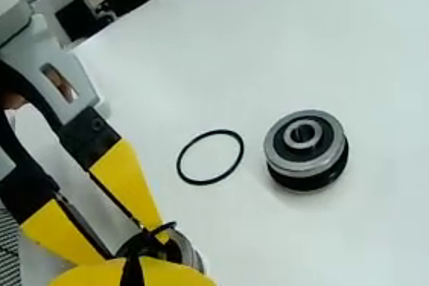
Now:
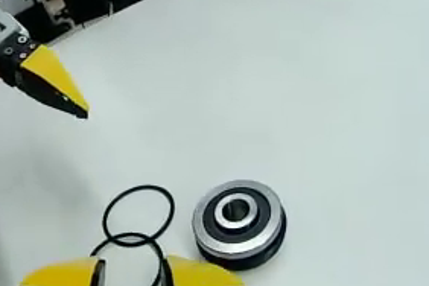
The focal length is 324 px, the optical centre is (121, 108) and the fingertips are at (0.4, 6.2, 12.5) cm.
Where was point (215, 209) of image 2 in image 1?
[283, 135]
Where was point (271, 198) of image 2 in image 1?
[333, 123]
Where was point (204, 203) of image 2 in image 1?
[272, 132]
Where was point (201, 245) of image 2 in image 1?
[273, 167]
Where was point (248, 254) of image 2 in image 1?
[315, 172]
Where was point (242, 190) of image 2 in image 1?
[306, 117]
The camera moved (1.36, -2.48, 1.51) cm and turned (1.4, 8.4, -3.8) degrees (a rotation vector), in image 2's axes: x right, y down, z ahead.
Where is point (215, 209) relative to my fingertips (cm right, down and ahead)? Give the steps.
In image 1: (283, 135)
Lens distortion: noticeable, but triangulation still works here
Without the rotation = (283, 135) rotated by (-1.4, -8.4, 3.8) degrees = (225, 150)
Parallax in y = 150 − 209 = -59 px
Pixels from centre = 150 − 108 = 42 px
Depth = (focal length × move down − pixels from centre × move ahead) / parallax = (324 × (-2.48) − 42 × 1.51) / (-59) = (-803.52 − 63.42) / (-59) = -866.94 / (-59) = 14.7 cm
Right of the camera ≈ 4.5 cm
Down from the camera ≈ 4.9 cm
Offset = (right, down, depth) − fingertips = (4.5, 4.9, 14.7) − (0.4, 6.2, 12.5) = (4.1, -1.3, 2.2) cm
Is that point where the fingertips would close? no
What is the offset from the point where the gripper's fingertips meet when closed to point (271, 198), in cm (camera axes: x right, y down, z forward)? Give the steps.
In image 1: (333, 123)
Lens distortion: too large to triangulate
Depth by eye ≈ 13.3 cm
Right of the camera ≈ 6.9 cm
Down from the camera ≈ 4.1 cm
Offset = (right, down, depth) − fingertips = (6.9, 4.1, 13.3) − (0.4, 6.2, 12.5) = (6.5, -2.1, 0.8) cm
Is that point where the fingertips would close? no
